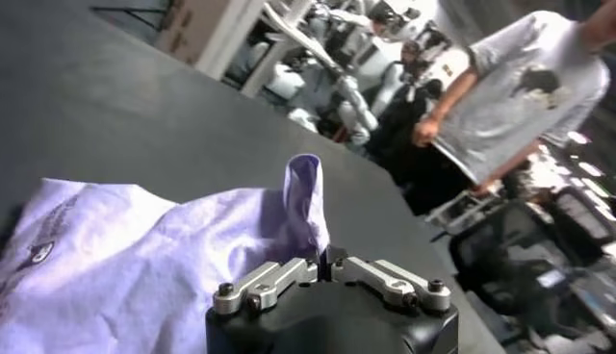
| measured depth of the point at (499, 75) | 123.6 centimetres |
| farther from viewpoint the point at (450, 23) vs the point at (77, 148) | The point at (450, 23) |
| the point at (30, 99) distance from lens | 29.0 centimetres |
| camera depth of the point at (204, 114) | 46.9 centimetres |
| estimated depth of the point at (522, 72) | 120.8 centimetres |
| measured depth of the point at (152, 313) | 21.4 centimetres |
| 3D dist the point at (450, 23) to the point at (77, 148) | 690.9 centimetres |
